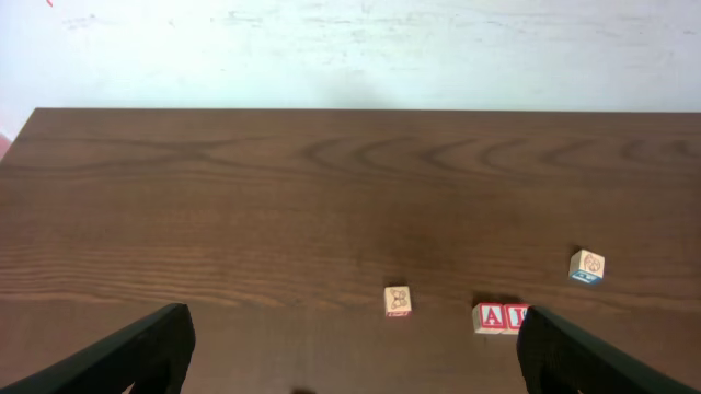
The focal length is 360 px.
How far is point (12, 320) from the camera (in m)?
0.464
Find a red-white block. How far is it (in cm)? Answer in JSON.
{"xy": [487, 312], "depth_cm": 43.0}
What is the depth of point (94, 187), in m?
0.567
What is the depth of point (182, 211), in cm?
54.2
